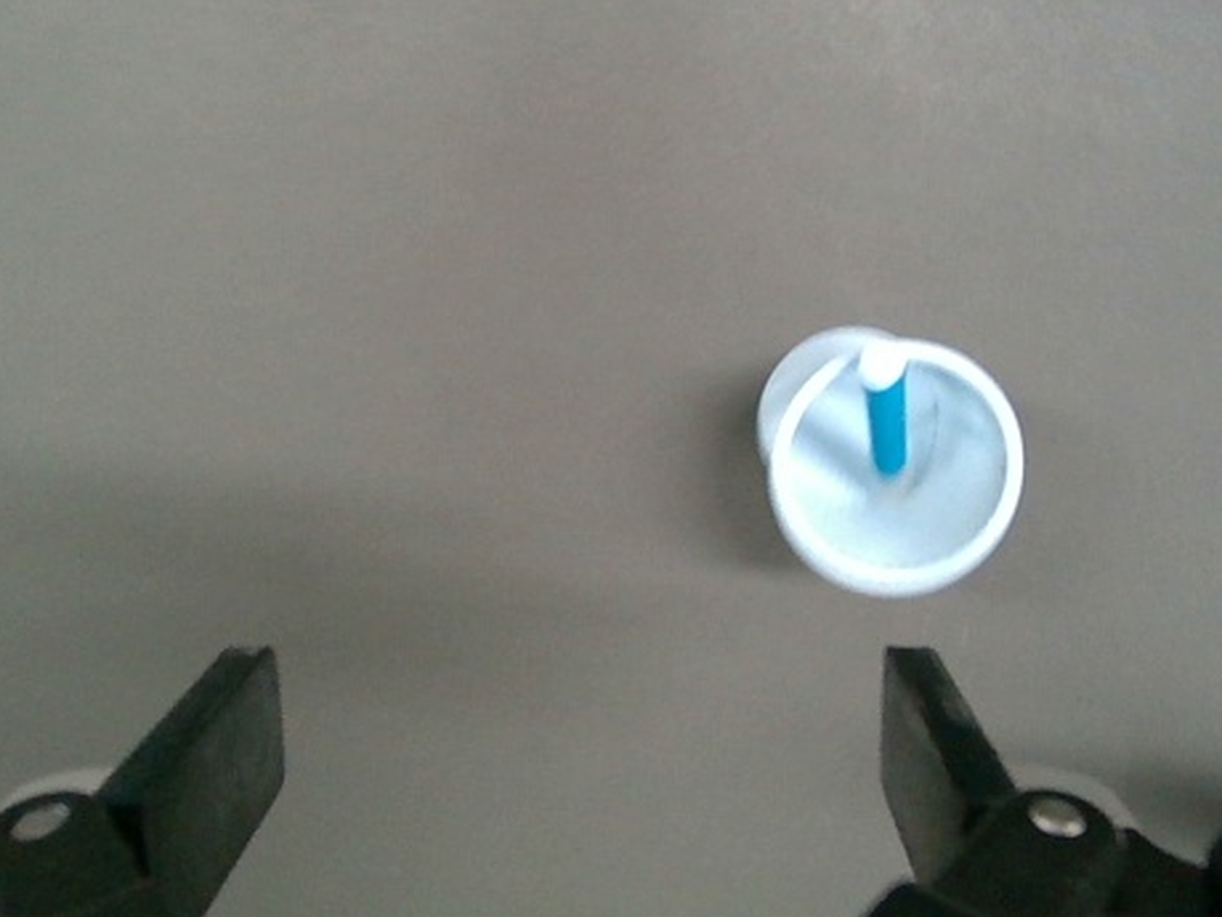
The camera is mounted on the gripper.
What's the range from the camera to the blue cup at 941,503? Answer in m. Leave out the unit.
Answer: 0.405
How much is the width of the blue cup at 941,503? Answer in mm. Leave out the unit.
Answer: 93
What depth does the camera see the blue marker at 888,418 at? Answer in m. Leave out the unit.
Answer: 0.376
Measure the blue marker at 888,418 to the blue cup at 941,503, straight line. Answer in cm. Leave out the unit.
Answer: 5.4
